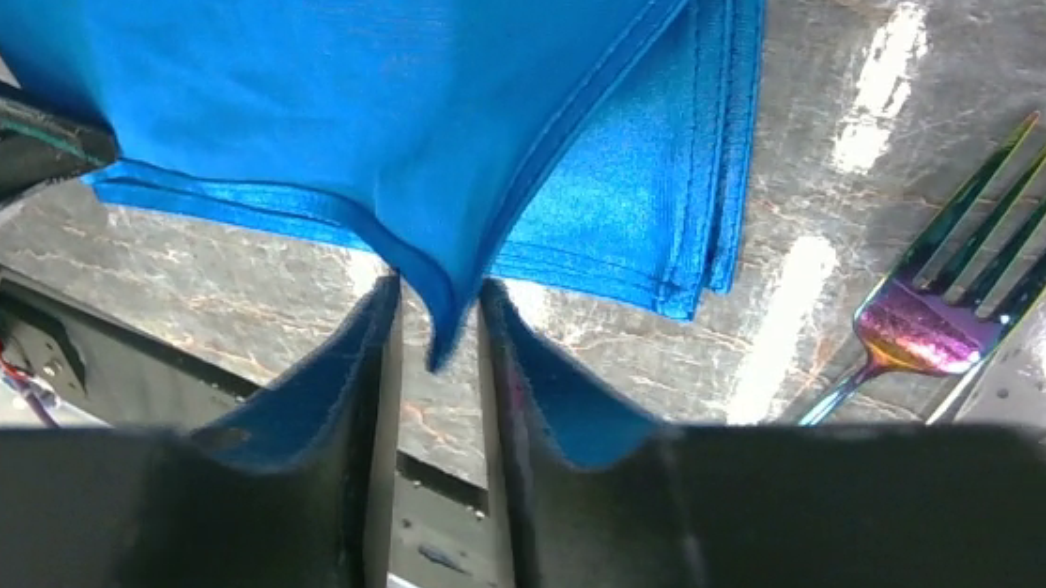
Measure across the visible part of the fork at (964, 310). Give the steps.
Physical size ≈ 2.7 cm
Endpoints: (904, 256), (1000, 342)
Size in the image = sqrt((1000 - 904)^2 + (342 - 256)^2) = 129 px
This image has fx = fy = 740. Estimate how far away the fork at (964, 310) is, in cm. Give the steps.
Depth = focal length * physical size / size in the image = 740 * 2.7 / 129 = 15.5 cm
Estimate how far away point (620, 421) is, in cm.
7.7
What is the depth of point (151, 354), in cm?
39.7
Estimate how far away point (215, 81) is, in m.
0.228
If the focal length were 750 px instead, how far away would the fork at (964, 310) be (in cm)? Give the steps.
Depth = focal length * physical size / size in the image = 750 * 2.7 / 129 = 15.7 cm
